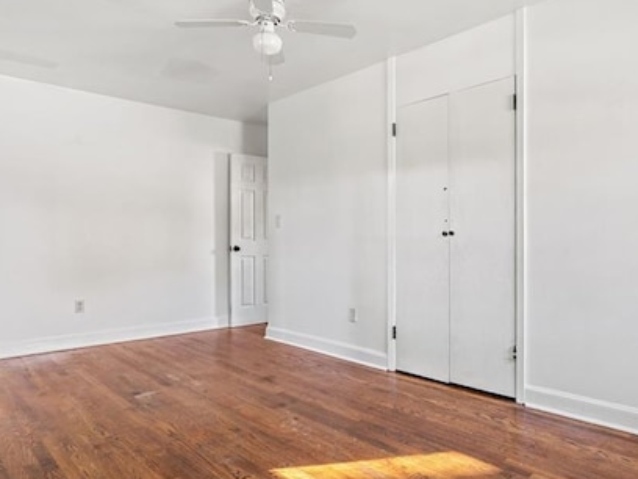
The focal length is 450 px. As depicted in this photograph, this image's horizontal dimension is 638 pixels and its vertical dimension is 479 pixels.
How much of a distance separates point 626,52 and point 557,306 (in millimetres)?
1524

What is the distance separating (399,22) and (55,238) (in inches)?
152

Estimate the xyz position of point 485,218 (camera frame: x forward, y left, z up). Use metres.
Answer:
(3.05, -1.18, 0.15)

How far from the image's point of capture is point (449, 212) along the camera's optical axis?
10.8ft

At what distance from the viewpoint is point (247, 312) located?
19.5 ft

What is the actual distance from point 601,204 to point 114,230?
4.63 metres

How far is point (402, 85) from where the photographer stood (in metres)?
3.65

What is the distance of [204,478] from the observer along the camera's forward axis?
2147 millimetres

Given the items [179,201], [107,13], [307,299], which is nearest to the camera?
[107,13]

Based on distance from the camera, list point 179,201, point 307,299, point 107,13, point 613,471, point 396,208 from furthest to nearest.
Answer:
point 179,201 → point 307,299 → point 396,208 → point 107,13 → point 613,471

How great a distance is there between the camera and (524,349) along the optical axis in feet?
9.22

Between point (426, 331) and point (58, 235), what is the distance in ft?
12.2

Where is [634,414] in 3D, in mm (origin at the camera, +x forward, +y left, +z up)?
(2304, -1728, -954)

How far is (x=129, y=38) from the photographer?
3.55 m

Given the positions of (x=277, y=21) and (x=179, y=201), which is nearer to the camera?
(x=277, y=21)

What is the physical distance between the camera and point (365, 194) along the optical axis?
13.1 feet

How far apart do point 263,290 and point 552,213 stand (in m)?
4.14

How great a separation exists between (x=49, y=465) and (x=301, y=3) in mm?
2870

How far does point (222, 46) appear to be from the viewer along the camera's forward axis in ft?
11.8

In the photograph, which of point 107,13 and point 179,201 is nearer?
point 107,13

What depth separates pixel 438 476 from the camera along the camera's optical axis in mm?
2015

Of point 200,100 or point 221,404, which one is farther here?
point 200,100

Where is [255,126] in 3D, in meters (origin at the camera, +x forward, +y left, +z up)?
(6.19, 0.82, 1.54)
